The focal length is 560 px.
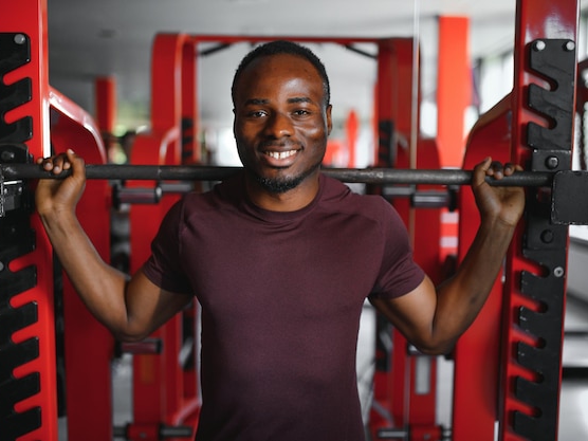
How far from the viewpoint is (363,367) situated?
3827mm

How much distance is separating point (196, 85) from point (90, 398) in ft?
6.16

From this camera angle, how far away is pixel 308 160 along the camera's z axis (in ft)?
3.96

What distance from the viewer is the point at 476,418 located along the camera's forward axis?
5.41 feet

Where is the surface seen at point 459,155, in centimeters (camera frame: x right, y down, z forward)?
(197, -77, 669)

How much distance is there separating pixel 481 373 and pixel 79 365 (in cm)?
129

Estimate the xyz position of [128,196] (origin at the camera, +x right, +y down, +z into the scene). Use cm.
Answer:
(-56, -8, 190)

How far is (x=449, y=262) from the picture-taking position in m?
2.03

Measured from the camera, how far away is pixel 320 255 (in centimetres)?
122

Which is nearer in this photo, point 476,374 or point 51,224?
point 51,224

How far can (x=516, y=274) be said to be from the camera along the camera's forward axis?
131 cm

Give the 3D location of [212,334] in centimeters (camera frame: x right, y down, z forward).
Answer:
(-18, 25, 122)

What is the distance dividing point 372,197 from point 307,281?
0.87 ft

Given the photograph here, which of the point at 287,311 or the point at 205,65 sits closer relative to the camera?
the point at 287,311

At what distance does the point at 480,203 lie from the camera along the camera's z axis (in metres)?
1.28

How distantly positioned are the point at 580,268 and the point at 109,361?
18.1 ft

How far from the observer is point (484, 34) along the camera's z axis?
25.7 feet

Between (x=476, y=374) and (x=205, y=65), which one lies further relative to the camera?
(x=205, y=65)

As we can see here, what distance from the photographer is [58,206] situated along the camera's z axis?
125cm

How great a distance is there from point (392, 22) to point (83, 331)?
6.43m

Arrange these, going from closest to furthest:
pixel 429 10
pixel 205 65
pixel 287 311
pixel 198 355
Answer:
pixel 287 311
pixel 198 355
pixel 429 10
pixel 205 65

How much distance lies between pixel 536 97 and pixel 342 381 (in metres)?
0.77

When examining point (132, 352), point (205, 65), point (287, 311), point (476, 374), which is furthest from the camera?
point (205, 65)
